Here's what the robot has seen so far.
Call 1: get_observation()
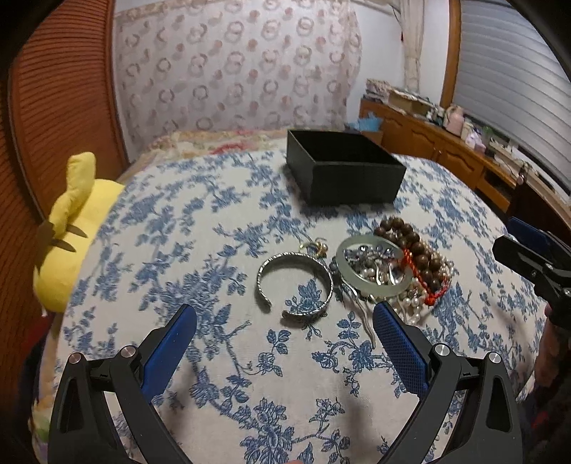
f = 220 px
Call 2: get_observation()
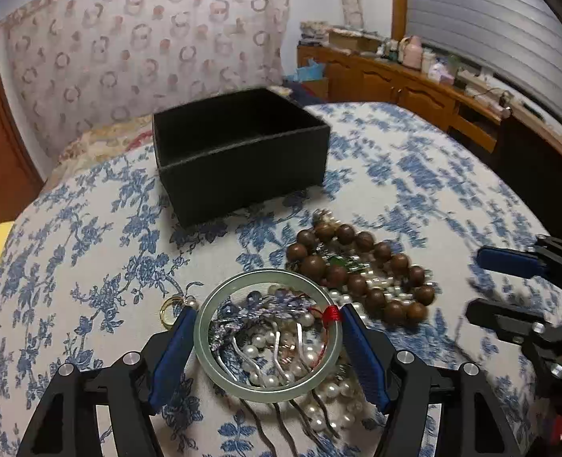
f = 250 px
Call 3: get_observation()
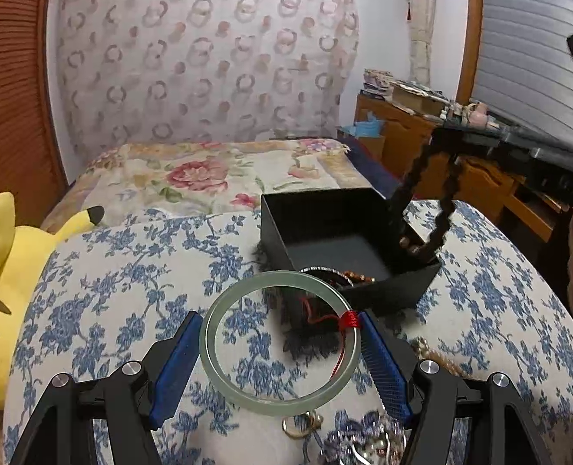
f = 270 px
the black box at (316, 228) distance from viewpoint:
293 millimeters
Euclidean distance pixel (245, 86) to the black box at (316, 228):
1888 millimeters
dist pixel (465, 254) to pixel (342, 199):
197 millimeters
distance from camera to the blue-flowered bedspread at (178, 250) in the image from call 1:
199 millimeters
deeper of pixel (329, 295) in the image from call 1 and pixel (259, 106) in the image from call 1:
Pixel (259, 106) in the image from call 1
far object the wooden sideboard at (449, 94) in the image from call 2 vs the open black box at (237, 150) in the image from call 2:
The wooden sideboard
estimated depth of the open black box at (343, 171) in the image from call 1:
224 millimeters
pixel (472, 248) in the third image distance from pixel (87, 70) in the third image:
2310 millimeters
